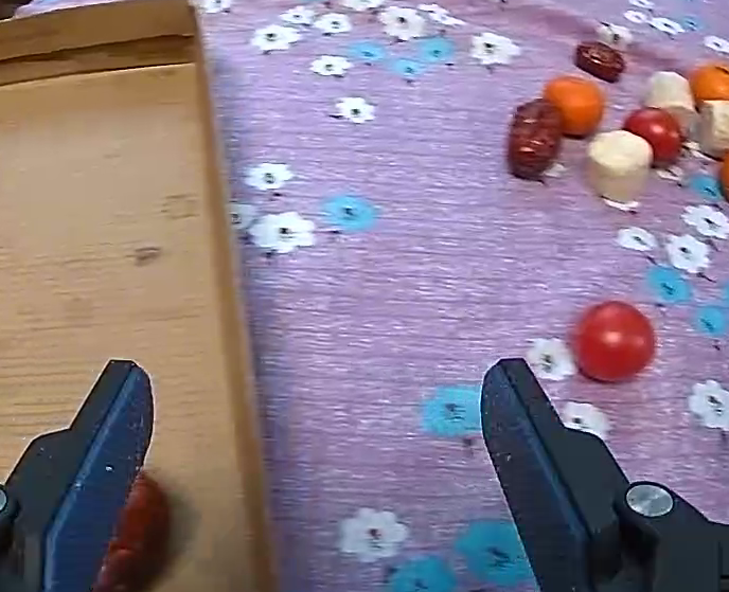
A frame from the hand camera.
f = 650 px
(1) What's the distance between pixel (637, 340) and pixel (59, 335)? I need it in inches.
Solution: 8.2in
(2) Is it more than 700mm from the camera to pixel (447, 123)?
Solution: No
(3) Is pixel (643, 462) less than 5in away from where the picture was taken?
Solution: No
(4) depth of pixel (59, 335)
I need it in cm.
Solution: 21.9cm
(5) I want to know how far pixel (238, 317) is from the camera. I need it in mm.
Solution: 193mm
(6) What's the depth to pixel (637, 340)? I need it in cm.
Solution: 22.4cm
